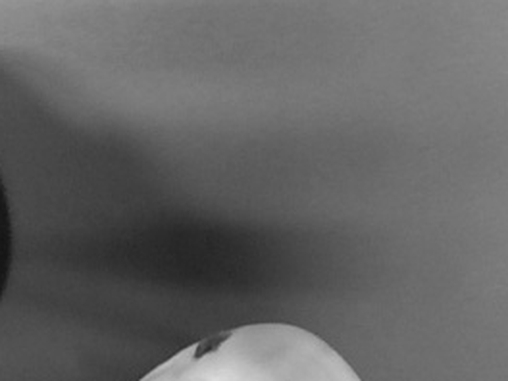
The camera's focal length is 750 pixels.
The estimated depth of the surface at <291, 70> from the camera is 29 centimeters.
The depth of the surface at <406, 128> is 29 centimeters.
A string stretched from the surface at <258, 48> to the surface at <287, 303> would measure 11 centimeters.
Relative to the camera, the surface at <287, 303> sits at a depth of 32 centimeters.
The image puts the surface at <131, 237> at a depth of 34 centimeters.
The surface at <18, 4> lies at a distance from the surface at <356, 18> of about 15 centimeters.
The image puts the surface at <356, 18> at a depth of 28 centimeters.
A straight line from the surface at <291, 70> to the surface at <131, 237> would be 11 centimeters long.
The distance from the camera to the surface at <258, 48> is 30 centimeters.
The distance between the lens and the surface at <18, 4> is 32 centimeters.
